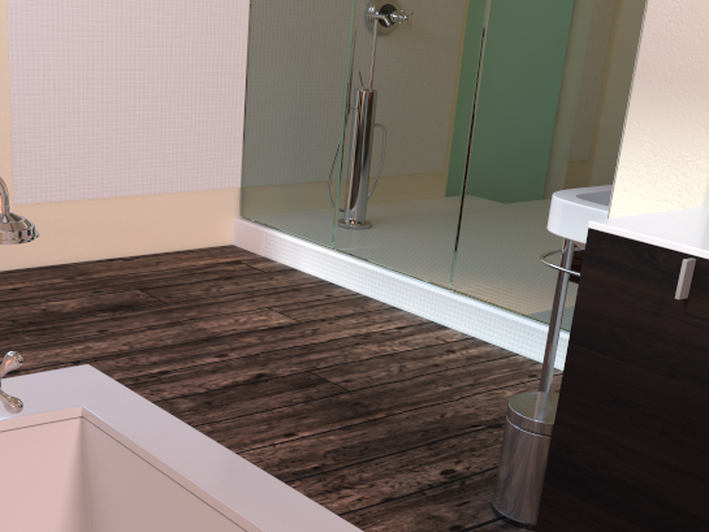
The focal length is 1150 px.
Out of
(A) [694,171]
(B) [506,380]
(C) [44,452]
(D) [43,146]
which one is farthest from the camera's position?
(D) [43,146]

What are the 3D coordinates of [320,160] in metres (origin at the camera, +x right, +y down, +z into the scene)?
(-0.14, -0.42, 4.72)

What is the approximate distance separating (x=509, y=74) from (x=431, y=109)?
386 mm

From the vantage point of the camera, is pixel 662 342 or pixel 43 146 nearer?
pixel 662 342

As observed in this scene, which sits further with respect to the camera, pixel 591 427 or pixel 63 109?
pixel 63 109

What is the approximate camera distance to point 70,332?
12.7 ft

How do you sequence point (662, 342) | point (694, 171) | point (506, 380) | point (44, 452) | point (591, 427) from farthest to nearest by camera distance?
point (506, 380) > point (694, 171) > point (591, 427) > point (662, 342) > point (44, 452)

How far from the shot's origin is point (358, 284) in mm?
4585

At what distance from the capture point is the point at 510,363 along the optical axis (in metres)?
3.87

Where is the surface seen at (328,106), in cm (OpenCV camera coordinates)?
(-10, -63, 464)

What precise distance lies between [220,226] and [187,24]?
89 centimetres

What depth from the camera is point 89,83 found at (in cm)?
458

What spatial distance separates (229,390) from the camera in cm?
343

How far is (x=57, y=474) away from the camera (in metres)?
1.48

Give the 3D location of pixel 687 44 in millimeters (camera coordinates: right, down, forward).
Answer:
(611, -403, 2190)

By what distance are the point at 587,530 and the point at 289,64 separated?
10.3 feet

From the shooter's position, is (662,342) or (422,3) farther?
(422,3)

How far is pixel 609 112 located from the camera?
11.9ft

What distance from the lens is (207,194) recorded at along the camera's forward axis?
5075 mm

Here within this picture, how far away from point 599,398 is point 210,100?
10.9ft

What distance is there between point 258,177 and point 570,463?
3232 millimetres

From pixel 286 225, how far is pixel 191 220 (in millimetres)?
436

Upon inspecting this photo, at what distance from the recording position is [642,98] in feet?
7.46
